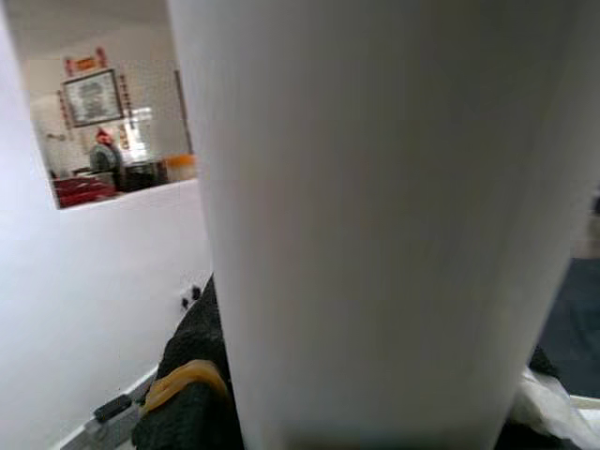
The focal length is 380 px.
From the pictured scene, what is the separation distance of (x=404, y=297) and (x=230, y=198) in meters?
0.028

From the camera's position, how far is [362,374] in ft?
0.183

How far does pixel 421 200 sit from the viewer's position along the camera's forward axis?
49 mm

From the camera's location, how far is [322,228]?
0.051 metres

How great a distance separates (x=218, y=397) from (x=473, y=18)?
0.223 ft

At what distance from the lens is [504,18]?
45mm

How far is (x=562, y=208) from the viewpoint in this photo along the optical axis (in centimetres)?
5.1

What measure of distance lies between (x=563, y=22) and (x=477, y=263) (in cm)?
3.1

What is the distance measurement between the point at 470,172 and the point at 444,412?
0.037m

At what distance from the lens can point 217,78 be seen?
0.050m

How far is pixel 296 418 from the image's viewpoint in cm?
6.0

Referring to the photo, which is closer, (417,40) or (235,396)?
(417,40)

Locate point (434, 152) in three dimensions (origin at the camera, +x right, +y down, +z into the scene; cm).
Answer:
(1.7, -0.8, 4.8)

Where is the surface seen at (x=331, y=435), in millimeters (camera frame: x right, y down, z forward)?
(5, 35, 61)

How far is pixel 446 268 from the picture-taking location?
0.168 ft

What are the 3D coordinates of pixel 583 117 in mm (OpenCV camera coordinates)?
(36, -13, 48)

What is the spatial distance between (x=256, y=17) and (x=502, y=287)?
1.91 inches

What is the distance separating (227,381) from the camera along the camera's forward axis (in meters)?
0.067
